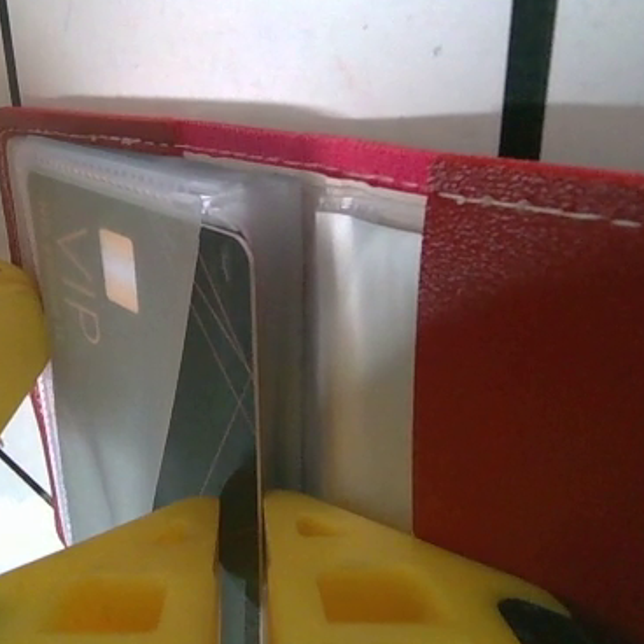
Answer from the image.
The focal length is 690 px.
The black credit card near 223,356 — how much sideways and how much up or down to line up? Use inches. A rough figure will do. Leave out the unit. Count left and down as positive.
(0, -1)
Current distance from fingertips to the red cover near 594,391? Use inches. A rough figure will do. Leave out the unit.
2
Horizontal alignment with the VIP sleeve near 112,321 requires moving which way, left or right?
left
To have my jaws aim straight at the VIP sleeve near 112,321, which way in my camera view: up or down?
up
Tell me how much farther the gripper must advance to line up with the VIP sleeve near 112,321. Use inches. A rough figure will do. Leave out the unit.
1
